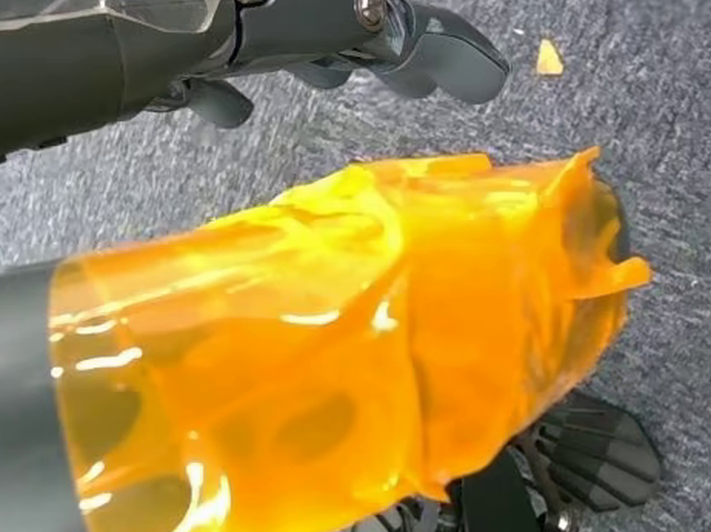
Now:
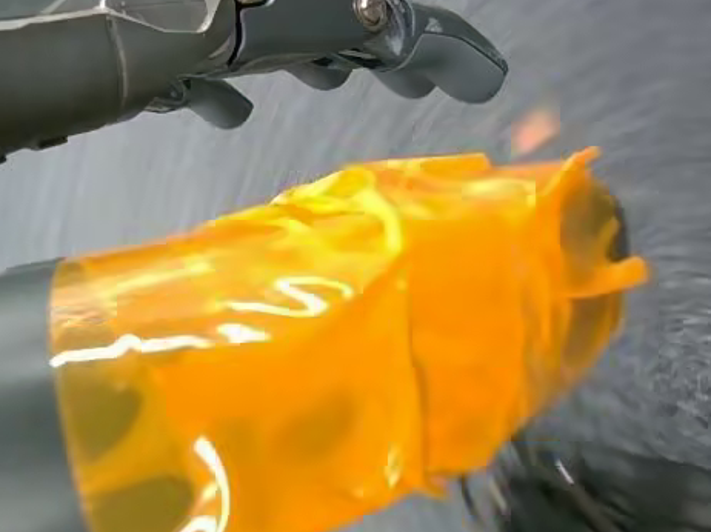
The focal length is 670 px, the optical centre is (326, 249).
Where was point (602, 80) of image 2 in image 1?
[629, 17]
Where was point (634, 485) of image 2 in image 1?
[568, 417]
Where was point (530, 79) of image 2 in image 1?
[555, 0]
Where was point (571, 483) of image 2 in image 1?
hidden
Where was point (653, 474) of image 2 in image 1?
[587, 410]
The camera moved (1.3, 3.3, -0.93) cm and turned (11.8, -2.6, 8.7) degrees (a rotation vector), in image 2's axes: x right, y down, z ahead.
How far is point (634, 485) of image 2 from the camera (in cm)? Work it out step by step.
Same point in image 1: (568, 417)
Lens distortion: small
Corrected for the turn = (568, 417) rotated by (-11.8, 2.6, -8.7) degrees = (658, 532)
Parallax in y = 532 − 485 = 47 px
Pixels from centre = 532 − 249 = 283 px
Depth = (focal length × move down − pixels from centre × move ahead) ÷ parallax = (670 × 3.3 − 283 × (-0.93)) ÷ 47 = (2211 − (-263.19)) ÷ 47 = 2474.19 ÷ 47 = 52.6 cm
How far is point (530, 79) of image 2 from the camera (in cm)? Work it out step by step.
Same point in image 1: (555, 0)
Lens distortion: small
Corrected for the turn = (555, 0) rotated by (-11.8, 2.6, -8.7) degrees = (547, 113)
Parallax in y = 113 − 79 = 34 px
Pixels from centre = 113 − 249 = -136 px
Depth = (focal length × move down − pixels from centre × move ahead) ÷ parallax = (670 × 3.3 − (-136) × (-0.93)) ÷ 34 = (2211 − 126.48) ÷ 34 = 2084.52 ÷ 34 = 61.3 cm
